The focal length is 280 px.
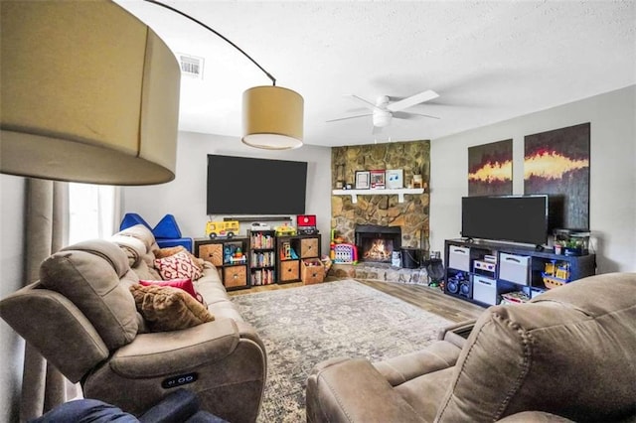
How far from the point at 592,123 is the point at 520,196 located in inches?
37.8

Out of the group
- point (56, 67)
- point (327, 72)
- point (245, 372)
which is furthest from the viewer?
point (327, 72)

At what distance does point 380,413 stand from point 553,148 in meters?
3.73

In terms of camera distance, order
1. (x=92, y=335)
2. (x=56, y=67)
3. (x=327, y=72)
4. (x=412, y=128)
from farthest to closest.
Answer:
(x=412, y=128)
(x=327, y=72)
(x=92, y=335)
(x=56, y=67)

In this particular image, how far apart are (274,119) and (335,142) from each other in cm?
349

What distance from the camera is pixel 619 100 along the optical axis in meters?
2.69

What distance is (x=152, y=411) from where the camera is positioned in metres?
1.02

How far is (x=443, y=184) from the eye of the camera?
457 centimetres

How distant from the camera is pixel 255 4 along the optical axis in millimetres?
1592

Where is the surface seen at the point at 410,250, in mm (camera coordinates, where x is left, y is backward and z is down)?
(-1614, -4777, 682)

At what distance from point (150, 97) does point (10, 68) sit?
0.14 metres

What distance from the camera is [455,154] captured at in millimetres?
4371

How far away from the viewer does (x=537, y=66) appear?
2.26m

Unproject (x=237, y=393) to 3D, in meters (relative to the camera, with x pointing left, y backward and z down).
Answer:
(0.41, -1.41, 0.93)

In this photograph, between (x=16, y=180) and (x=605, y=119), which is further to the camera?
(x=605, y=119)

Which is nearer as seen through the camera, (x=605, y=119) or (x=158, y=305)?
(x=158, y=305)

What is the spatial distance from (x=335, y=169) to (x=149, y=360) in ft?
14.6

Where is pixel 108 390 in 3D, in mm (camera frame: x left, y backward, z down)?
(919, -1208, 788)

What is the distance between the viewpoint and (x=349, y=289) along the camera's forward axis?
13.4ft

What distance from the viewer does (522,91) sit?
9.08 ft

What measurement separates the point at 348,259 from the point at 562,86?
363 cm

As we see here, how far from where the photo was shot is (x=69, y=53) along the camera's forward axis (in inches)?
12.0

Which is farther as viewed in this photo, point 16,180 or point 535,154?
point 535,154
